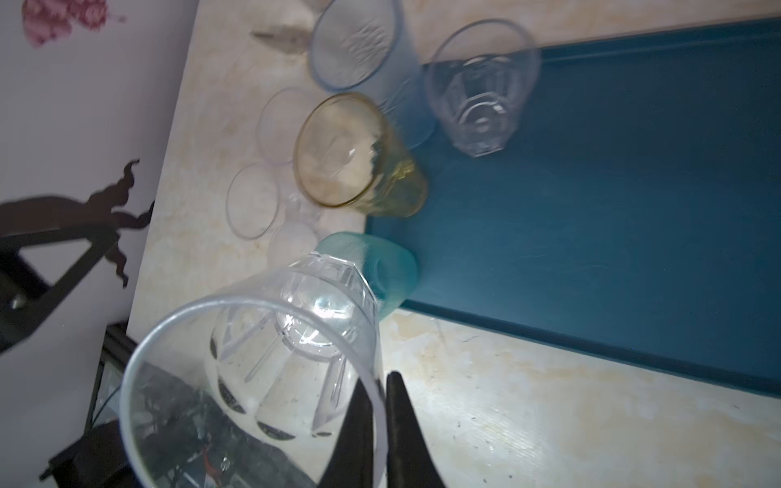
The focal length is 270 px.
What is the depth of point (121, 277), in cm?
56.6
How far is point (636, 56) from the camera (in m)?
0.256
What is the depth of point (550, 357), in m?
0.263
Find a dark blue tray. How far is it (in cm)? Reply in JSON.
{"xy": [598, 241], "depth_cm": 25.3}
